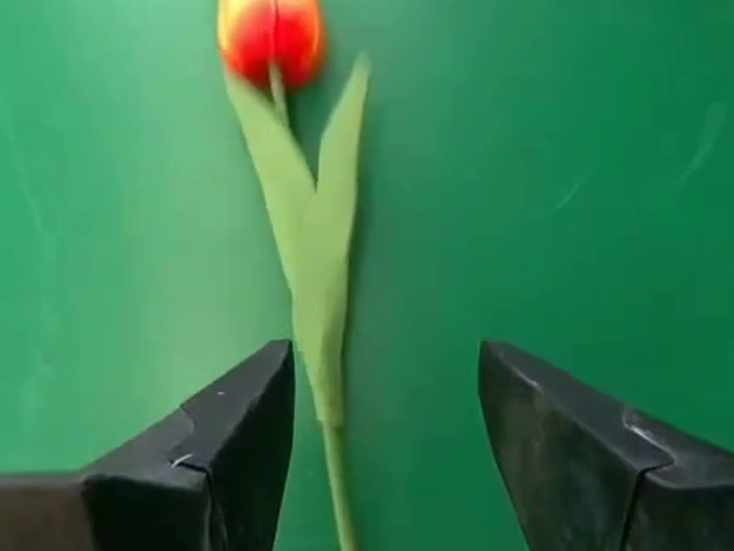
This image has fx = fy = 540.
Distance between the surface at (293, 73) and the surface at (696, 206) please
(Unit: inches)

approximately 5.3 in

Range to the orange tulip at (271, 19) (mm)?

approximately 156 mm

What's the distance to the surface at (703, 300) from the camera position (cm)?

approximately 16.4 cm

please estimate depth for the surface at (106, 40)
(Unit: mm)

approximately 184 mm

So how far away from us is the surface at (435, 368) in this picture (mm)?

approximately 154 mm

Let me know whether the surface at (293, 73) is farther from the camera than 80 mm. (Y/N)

Y

